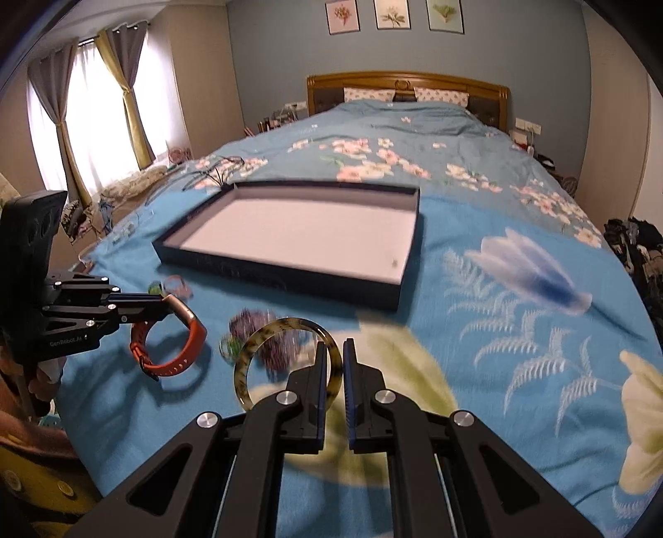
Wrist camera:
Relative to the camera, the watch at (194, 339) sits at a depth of 16 cm.
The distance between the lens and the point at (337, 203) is 33 cm.
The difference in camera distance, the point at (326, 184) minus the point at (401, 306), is 14 cm.
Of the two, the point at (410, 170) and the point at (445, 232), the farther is the point at (410, 170).
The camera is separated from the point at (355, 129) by 94 cm.
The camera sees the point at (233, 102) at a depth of 216 cm.
